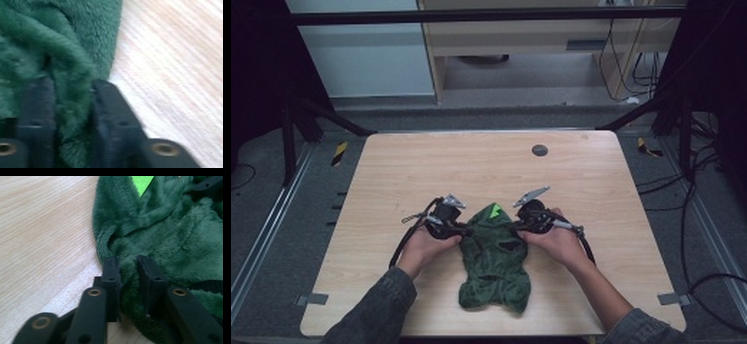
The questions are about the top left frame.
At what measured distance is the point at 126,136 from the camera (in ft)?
0.244

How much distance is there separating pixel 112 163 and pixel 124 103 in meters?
0.018

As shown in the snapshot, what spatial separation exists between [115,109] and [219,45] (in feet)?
0.223

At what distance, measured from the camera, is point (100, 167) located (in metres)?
0.078

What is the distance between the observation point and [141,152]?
0.233 feet

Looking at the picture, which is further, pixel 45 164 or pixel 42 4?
pixel 42 4

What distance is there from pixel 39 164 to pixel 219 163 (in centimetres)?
7.1

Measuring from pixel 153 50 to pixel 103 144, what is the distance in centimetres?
6.1

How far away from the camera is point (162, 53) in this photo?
0.127 meters

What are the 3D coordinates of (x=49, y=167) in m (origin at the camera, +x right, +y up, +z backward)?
(-0.015, -0.021, -0.072)

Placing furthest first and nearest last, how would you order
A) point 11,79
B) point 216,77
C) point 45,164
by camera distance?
point 216,77, point 11,79, point 45,164

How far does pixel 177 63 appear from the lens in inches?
4.98

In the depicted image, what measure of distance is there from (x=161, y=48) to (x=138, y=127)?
2.35 inches

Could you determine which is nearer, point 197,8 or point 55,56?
point 55,56

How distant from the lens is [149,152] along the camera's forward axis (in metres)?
0.070

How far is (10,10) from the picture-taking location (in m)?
0.098

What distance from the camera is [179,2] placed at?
0.447 ft

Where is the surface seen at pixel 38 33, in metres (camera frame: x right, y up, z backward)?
(-0.023, 0.016, -0.093)

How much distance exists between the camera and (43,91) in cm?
8.7

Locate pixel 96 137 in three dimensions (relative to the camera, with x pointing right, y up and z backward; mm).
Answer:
(-4, -14, -81)

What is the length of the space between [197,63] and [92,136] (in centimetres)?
6.2

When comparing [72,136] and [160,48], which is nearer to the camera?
[72,136]

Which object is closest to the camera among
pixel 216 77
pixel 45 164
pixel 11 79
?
pixel 45 164
